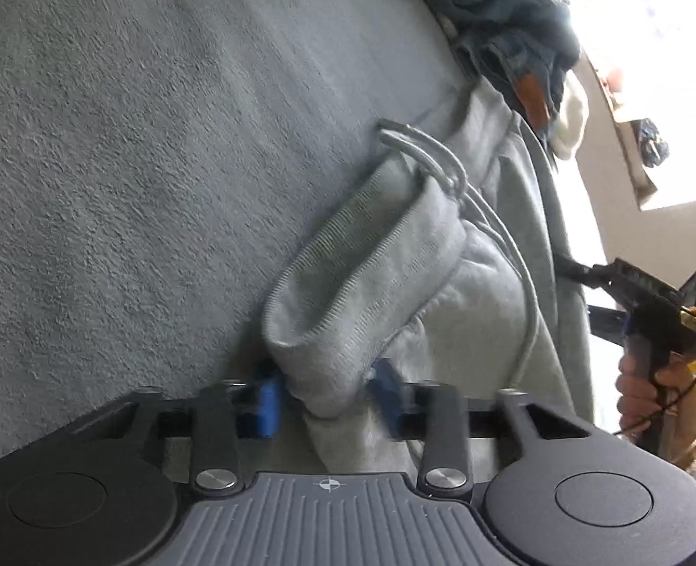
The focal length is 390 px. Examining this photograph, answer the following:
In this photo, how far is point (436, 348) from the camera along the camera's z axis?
0.538ft

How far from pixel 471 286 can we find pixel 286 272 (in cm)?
8.7

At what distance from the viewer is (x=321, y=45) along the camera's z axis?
178 millimetres

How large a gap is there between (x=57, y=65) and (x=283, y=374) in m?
0.126

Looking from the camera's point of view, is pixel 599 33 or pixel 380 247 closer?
pixel 380 247

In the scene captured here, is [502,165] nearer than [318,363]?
No

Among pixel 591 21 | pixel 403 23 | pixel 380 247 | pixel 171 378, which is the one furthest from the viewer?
pixel 591 21

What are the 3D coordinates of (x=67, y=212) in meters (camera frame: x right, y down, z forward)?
(-0.077, -0.020, 0.087)

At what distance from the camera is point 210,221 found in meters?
0.127

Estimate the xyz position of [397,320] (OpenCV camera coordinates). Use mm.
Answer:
(19, 14, 146)

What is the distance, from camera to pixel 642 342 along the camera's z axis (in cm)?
23.9

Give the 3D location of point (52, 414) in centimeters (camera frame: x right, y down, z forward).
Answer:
(-7.8, 3.5, 7.7)

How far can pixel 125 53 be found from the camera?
0.327 ft

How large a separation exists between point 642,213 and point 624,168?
238mm

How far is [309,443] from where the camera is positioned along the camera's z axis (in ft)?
0.463

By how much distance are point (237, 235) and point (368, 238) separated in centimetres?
5.5

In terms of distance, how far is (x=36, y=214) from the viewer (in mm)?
78

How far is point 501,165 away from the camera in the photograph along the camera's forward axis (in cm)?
28.0

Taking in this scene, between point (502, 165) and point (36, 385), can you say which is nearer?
point (36, 385)

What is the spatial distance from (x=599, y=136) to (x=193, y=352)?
164.9 cm

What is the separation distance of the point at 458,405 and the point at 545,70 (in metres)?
0.424

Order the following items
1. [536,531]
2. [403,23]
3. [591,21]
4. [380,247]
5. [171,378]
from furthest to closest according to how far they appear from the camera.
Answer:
[591,21] → [403,23] → [380,247] → [171,378] → [536,531]

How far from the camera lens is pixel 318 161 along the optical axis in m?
0.168
